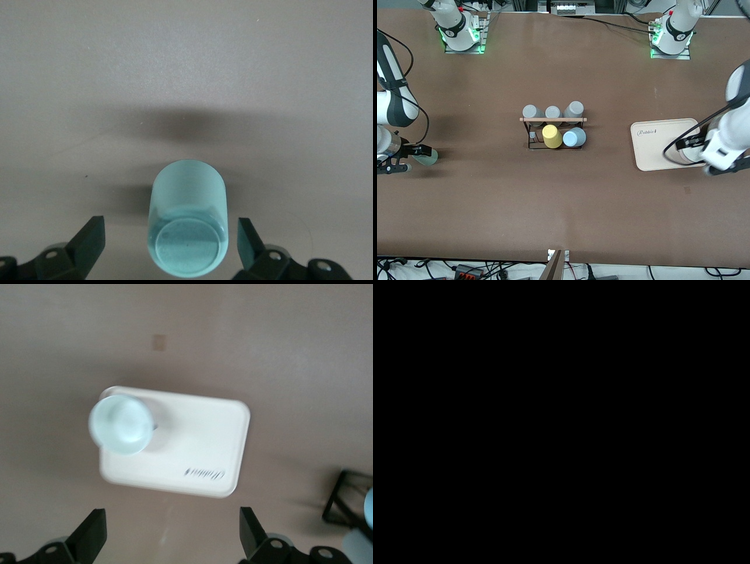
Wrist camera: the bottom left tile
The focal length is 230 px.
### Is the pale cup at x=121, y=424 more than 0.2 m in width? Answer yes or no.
No

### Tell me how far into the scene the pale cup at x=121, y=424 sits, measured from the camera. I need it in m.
0.469

